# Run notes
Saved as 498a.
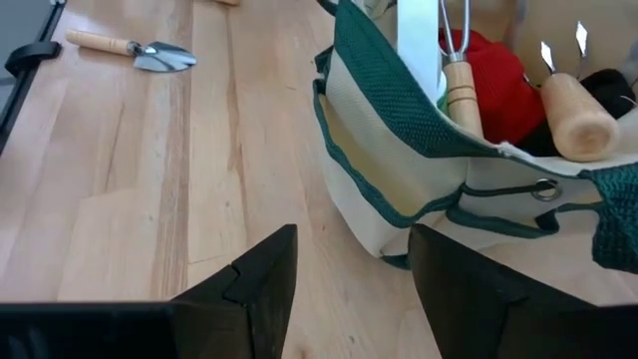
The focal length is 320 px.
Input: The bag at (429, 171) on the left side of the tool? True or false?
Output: False.
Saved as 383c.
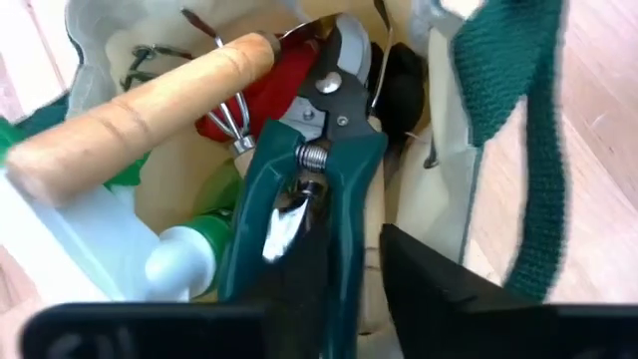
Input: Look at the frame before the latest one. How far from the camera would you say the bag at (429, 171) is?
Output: 0.12 meters.
